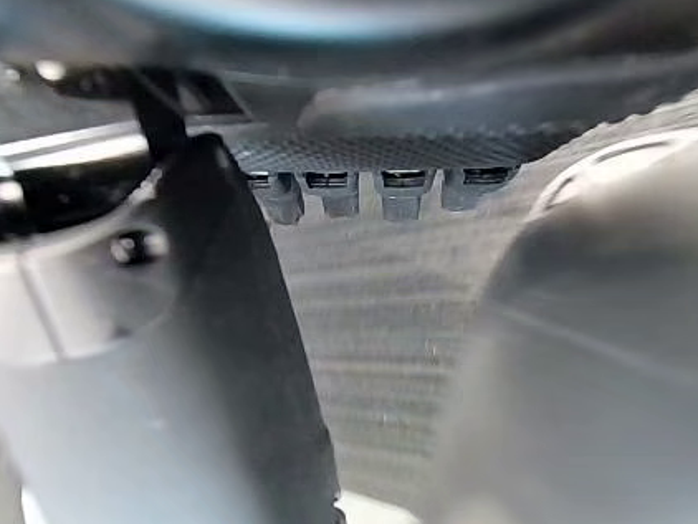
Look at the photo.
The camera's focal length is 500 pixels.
The surface at (176, 407) sits 0.05 metres from the camera.
A string stretched from the surface at (240, 521) to the surface at (176, 407) would measure 0.02 metres.
The z-distance from the camera to the surface at (7, 422) is 0.05 metres.
From where the picture was taken, the surface at (25, 181) is about 0.06 metres away.
Looking through the camera, the surface at (240, 521) is about 0.06 metres away.
Seen from the camera, the surface at (295, 359) lies at a depth of 0.07 metres.
Relative to the camera, the surface at (88, 187) sits at a depth of 0.06 metres.
The real-world distance between the surface at (320, 481) and the surface at (7, 422) is approximately 0.04 metres.
